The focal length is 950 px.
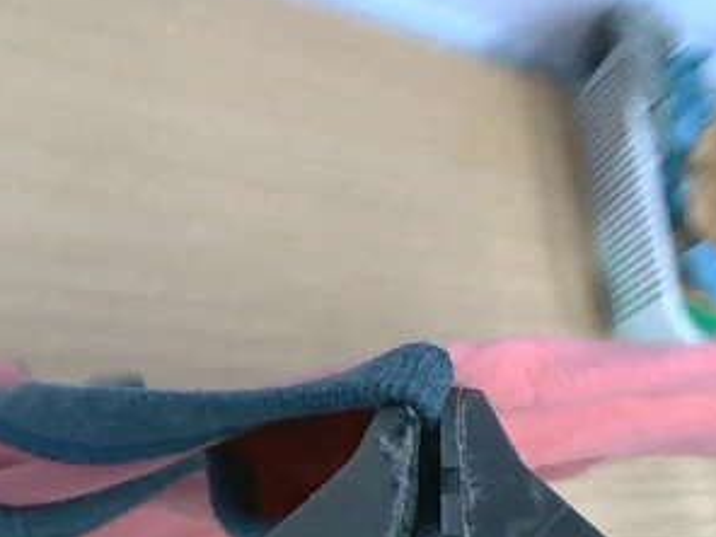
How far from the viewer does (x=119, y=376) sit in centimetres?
59.0

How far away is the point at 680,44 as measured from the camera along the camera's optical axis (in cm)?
98.2

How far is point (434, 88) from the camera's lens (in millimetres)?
853

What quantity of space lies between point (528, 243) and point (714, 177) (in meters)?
0.223

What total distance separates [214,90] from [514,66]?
35.1cm

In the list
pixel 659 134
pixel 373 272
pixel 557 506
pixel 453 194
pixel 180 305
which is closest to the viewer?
pixel 557 506

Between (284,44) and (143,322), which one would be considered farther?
(284,44)

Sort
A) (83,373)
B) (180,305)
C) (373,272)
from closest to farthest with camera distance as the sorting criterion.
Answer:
(83,373) < (180,305) < (373,272)

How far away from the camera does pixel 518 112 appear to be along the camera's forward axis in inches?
35.97

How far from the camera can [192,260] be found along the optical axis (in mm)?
648

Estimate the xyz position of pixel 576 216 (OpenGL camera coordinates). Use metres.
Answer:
(0.212, 0.050, -0.903)

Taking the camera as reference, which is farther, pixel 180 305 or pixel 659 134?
pixel 659 134

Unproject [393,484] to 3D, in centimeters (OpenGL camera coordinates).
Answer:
(0.4, -2.2, -9.8)

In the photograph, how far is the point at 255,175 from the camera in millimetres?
705

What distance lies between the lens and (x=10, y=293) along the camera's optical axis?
572 mm

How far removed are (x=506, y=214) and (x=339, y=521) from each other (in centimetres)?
77.3

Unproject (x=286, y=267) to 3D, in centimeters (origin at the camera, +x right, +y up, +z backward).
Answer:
(-4.9, 0.1, -69.0)

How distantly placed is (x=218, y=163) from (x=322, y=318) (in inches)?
5.22

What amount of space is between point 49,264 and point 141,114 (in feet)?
0.439

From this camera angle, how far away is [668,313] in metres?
0.776

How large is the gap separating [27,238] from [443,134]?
1.253ft

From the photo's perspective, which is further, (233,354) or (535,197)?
(535,197)

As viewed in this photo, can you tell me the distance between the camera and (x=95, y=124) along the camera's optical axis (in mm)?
646
